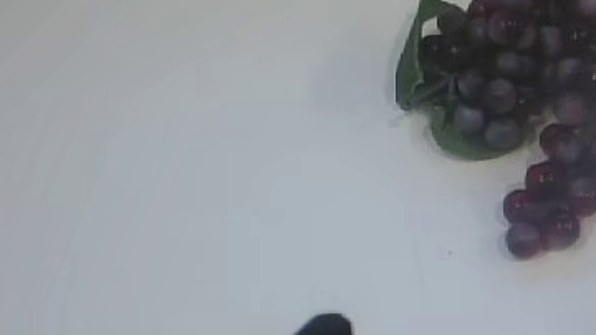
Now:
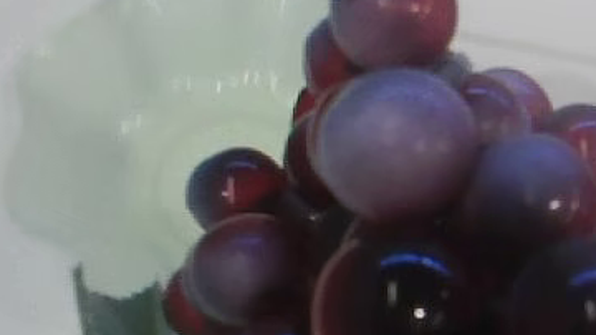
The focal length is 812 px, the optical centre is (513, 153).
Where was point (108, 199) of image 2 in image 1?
out of view
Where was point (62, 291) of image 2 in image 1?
out of view
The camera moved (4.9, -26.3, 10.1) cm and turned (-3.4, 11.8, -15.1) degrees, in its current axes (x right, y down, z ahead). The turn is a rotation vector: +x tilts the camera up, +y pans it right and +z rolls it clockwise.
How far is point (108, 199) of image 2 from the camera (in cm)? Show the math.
Same point in image 1: out of view, so can't triangulate
Depth by eye ≈ 42.6 cm
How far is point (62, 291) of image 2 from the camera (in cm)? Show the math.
Same point in image 1: out of view, so can't triangulate
Depth by eye ≈ 40.3 cm
